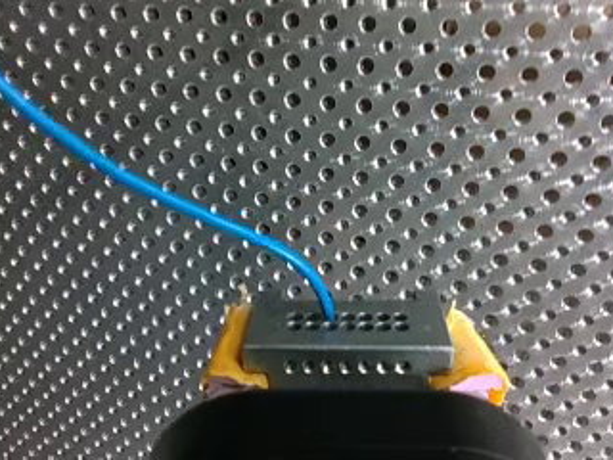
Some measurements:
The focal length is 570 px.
Prompt: Camera-to-connector seen at x=347, y=332 range? Roughly is fine.
Response: around 12 cm

Prompt: Let me check the distance from the surface at x=353, y=142 to the connector seen at x=347, y=332. Roughly is fine.
Response: around 21 cm

Prompt: How far off is the surface at x=353, y=142 from whoever took this picture? Roughly is fine.
Response: around 31 cm

Prompt: Estimate the real-world distance between the surface at x=600, y=146 and the surface at x=418, y=409. Roughly is fine.
Response: around 24 cm

Prompt: What's the z-distance of the surface at x=257, y=223 from the camera? Roughly is fine.
Response: around 35 cm

Prompt: Distance of the surface at x=600, y=146 from the lens? Roughly is fine.
Response: around 28 cm

Prompt: Can you tell how far the surface at x=508, y=253 is from the camera? Roughly is fine.
Response: around 31 cm

Prompt: depth from camera for the surface at x=297, y=71
Roughly is fine.
Response: around 31 cm

